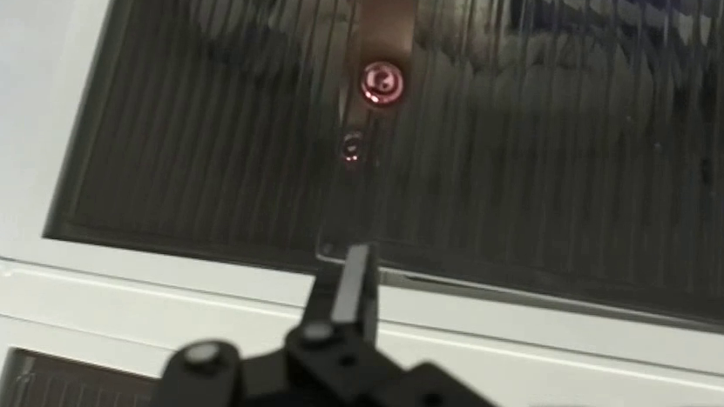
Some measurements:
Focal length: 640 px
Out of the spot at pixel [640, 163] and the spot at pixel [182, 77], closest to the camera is the spot at pixel [640, 163].
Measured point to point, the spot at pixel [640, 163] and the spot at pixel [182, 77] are 250 millimetres apart.
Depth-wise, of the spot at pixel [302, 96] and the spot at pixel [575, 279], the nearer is the spot at pixel [575, 279].
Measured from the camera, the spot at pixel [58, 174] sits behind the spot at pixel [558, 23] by 91 millimetres.
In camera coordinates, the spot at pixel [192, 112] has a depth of 362 millimetres.
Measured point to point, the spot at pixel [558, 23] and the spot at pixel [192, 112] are 200 millimetres apart.
